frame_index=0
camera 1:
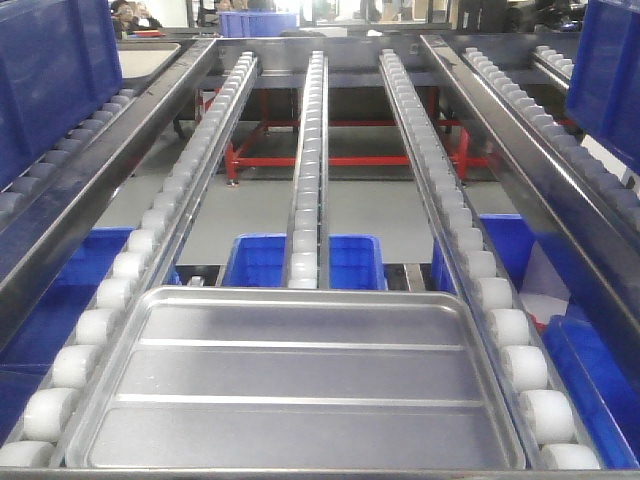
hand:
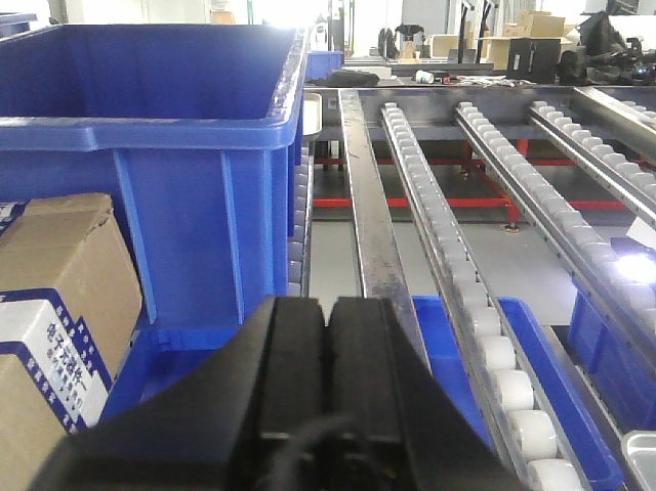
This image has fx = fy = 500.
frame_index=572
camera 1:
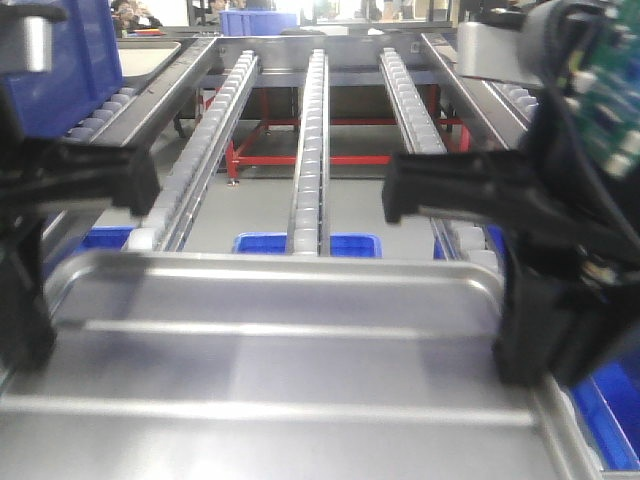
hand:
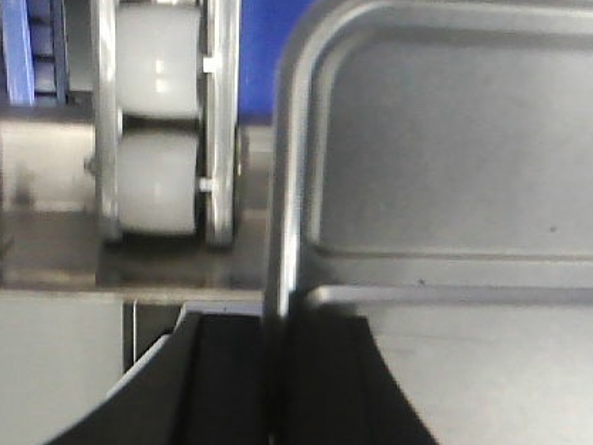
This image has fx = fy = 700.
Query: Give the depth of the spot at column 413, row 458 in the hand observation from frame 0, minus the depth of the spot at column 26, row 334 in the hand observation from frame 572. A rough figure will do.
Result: -0.89 meters
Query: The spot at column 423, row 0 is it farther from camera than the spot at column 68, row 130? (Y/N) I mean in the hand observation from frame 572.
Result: N
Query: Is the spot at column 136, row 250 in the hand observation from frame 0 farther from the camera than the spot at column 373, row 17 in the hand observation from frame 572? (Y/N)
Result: Y
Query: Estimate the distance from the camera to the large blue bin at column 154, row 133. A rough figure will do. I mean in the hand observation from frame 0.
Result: 0.28 meters
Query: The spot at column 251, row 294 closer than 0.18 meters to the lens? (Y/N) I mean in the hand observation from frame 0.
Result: N
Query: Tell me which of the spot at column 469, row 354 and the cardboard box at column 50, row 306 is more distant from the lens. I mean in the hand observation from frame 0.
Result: the spot at column 469, row 354
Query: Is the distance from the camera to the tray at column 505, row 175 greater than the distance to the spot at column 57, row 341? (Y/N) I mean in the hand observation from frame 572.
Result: N
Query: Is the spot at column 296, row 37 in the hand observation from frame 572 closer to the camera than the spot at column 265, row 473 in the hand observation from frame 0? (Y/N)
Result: N
